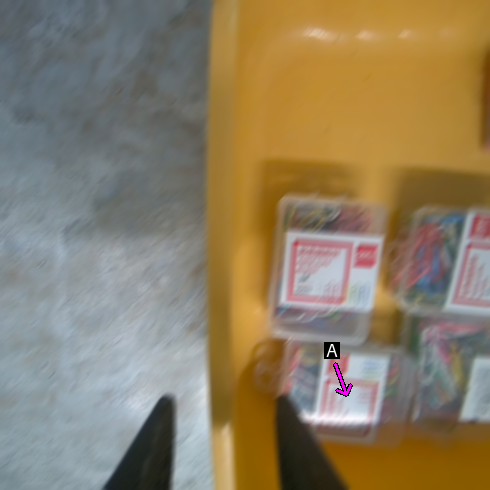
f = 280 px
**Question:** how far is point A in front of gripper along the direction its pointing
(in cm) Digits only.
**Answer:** 3.6

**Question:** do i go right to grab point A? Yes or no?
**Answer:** yes

